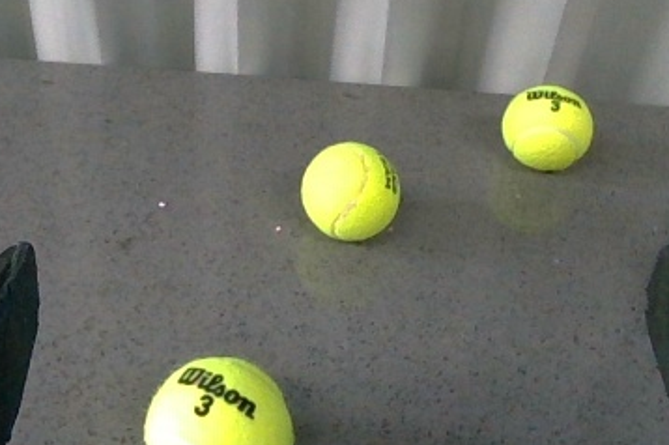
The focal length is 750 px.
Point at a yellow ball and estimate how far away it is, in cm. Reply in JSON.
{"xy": [217, 421], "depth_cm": 32.1}
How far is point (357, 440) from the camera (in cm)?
38.0
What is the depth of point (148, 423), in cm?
33.3
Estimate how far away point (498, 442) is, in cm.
38.4
